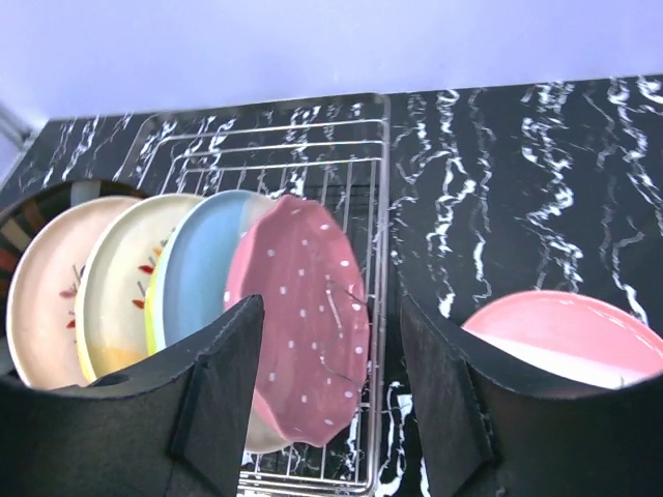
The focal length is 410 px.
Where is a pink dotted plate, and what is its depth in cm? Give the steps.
Position in the image: (293, 259)
Endpoints: (271, 211), (334, 436)
Size in pixels = √((334 - 271)² + (436 - 211)²) = 234 px
Real size ≈ 18.4 cm
Distance from the camera = focal length × real size / size in pixels = 410 × 18.4 / 234 = 32.2 cm
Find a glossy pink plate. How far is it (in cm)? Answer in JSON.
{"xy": [572, 335], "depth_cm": 38.0}
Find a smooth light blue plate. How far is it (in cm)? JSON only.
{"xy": [197, 258], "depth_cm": 28.8}
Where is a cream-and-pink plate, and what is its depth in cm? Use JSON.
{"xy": [52, 266], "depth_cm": 30.6}
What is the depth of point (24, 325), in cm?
28.8
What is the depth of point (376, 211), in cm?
50.5
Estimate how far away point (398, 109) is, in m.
0.59
